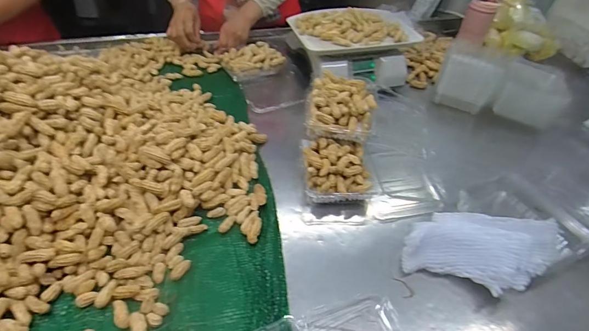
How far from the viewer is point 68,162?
1.768 ft

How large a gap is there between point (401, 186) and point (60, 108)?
635 mm

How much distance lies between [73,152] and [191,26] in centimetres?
50.4

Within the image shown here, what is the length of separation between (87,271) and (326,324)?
338 mm

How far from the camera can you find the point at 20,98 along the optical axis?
560mm

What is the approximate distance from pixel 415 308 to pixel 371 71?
0.56 m

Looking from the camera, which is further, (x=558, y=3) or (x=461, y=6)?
(x=461, y=6)

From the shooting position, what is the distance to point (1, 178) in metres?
0.51

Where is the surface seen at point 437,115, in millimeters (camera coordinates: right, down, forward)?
(356, -125, 850)

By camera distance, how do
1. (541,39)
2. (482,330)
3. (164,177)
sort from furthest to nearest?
(541,39)
(164,177)
(482,330)

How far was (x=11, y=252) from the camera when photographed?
18.87 inches

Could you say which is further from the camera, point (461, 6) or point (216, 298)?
point (461, 6)

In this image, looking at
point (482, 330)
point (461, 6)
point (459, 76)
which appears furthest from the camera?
point (461, 6)

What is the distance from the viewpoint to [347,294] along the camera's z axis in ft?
1.60

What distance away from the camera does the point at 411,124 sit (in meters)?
0.76

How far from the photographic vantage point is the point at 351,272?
20.16 inches

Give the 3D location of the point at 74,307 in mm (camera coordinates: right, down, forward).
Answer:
(-291, 189, 452)

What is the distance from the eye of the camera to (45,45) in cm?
94.0

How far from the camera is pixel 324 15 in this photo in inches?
35.46

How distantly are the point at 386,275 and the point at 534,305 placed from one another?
21.9 cm

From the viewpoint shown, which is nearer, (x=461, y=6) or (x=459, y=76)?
(x=459, y=76)

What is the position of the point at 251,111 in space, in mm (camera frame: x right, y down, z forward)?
(-98, -124, 784)

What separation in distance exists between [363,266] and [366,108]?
287 mm
